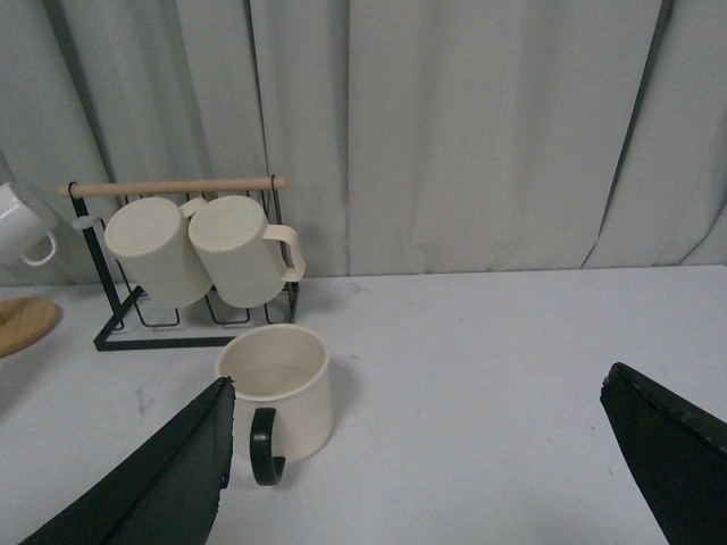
the small white mug at (235, 243) less than 64 centimeters from the end effector fingertips
(A) Yes
(B) No
Answer:
A
left/right distance from the fingertips to the cup at (276, 363)
(A) right 9.3 centimeters
(B) left 9.3 centimeters
Answer:
B
What is the depth gap between the gripper fingertips and the cup at (276, 363), along the approach direction only?
(A) 16.0 centimeters
(B) 25.9 centimeters
(C) 9.9 centimeters
Answer:
B
